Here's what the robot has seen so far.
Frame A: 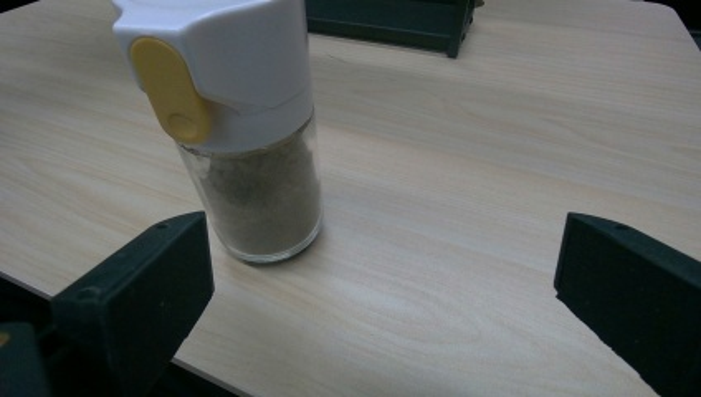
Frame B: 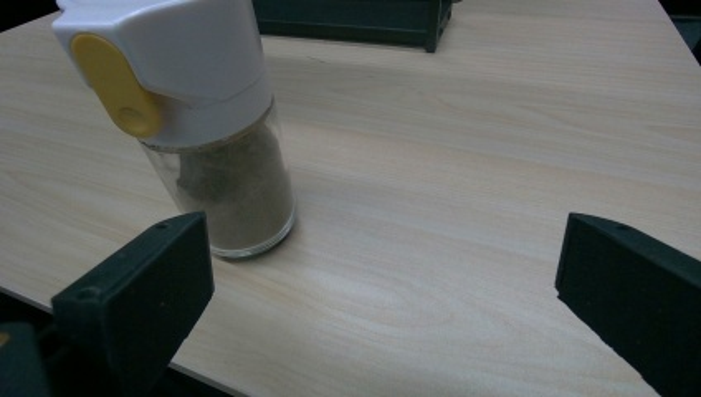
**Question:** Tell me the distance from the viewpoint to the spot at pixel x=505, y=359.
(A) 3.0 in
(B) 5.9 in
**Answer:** (B)

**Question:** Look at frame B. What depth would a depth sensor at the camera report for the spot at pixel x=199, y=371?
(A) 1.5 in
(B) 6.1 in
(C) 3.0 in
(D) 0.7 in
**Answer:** (B)

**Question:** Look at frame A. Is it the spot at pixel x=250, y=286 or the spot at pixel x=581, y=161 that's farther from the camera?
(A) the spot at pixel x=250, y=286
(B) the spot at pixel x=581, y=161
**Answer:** (B)

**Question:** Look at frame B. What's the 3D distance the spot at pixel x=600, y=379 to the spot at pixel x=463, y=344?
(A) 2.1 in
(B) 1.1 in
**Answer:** (A)

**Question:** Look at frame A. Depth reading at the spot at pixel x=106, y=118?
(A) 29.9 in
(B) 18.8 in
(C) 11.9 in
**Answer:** (C)

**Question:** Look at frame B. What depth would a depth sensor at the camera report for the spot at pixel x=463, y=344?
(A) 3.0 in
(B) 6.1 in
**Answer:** (B)

